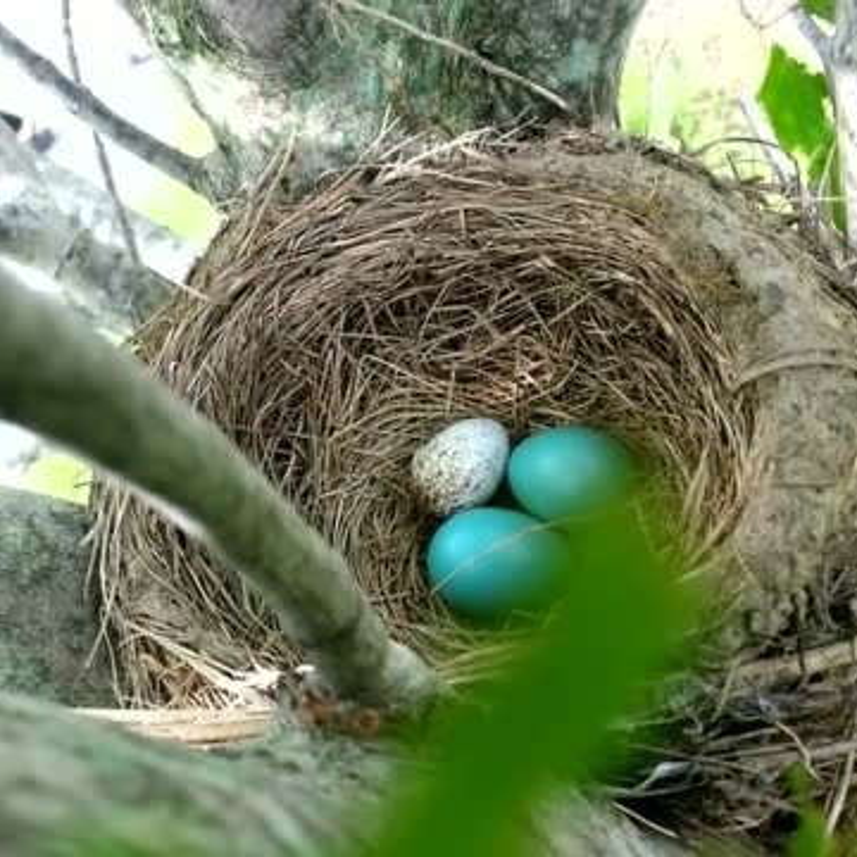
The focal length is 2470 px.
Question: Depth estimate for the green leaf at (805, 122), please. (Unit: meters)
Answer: 0.540 meters.

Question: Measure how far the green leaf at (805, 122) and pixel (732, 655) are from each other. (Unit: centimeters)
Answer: 15.9 centimeters.

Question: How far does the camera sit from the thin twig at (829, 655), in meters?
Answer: 0.424 meters.

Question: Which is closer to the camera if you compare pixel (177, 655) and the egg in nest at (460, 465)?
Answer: Pixel (177, 655).

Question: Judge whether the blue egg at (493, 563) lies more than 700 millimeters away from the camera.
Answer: Nope.

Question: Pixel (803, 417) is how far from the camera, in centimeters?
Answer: 44.8 centimeters.

